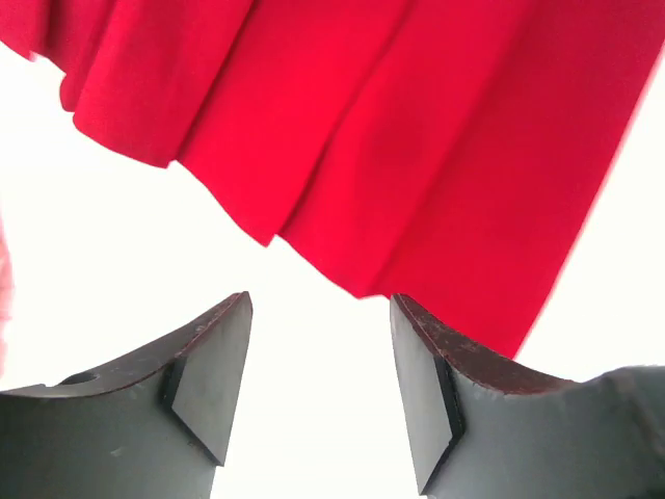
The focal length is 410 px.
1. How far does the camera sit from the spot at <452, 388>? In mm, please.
73 mm
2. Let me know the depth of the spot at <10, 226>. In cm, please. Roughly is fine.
32 cm
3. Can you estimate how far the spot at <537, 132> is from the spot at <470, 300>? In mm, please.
104 mm
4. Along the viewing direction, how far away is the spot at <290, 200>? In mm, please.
250 mm
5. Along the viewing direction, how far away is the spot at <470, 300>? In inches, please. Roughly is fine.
10 in
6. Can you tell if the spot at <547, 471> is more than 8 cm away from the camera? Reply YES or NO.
NO
